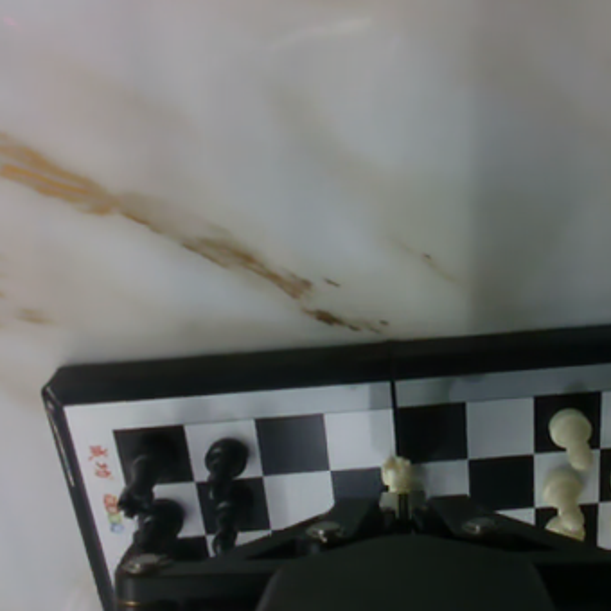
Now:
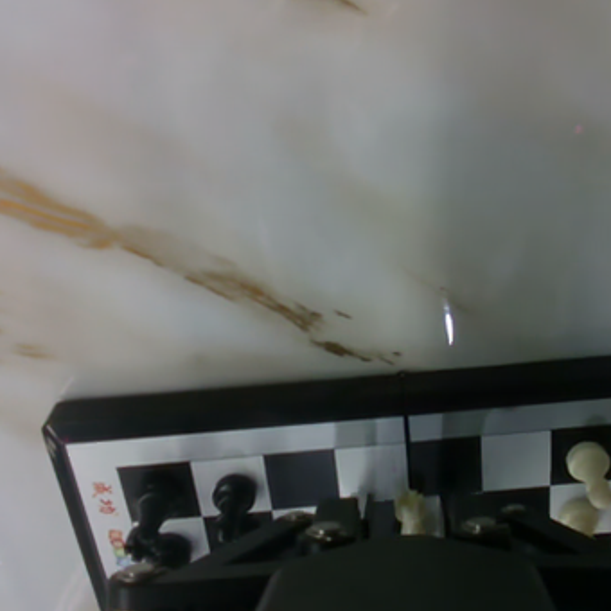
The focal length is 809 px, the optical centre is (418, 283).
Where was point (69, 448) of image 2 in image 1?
[67, 410]
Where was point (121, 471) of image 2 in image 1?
[117, 434]
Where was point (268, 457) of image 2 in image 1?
[259, 421]
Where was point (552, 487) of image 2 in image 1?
[536, 456]
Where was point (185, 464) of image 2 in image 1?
[179, 427]
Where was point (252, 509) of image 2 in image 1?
[243, 474]
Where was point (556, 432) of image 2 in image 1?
[538, 399]
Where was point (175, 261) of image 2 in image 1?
[171, 228]
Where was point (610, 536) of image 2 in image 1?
[594, 507]
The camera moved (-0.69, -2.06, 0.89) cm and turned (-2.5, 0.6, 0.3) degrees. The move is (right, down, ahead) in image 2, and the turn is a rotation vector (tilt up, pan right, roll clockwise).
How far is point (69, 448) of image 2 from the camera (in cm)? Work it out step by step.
In image 1: (67, 410)
Lens distortion: small
Without the rotation = (67, 410) rotated by (2.5, -0.6, -0.3) degrees = (60, 376)
Parallax in y = 376 - 448 = -72 px
Pixels from centre = 376 - 283 = 93 px
Depth = (focal length * move down - pixels from centre * move ahead) / parallax = (809 * (-2.06) - 93 * 0.89) / (-72) = (-1666.54 - 82.77) / (-72) = -1749.31 / (-72) = 24.3 cm
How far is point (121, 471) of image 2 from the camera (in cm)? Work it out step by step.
In image 1: (117, 434)
Lens distortion: small
Without the rotation = (117, 434) rotated by (2.5, -0.6, -0.3) degrees = (110, 400)
Parallax in y = 400 - 471 = -71 px
Pixels from centre = 400 - 283 = 117 px
Depth = (focal length * move down - pixels from centre * move ahead) / parallax = (809 * (-2.06) - 117 * 0.89) / (-71) = (-1666.54 - 104.13) / (-71) = -1770.67 / (-71) = 24.9 cm
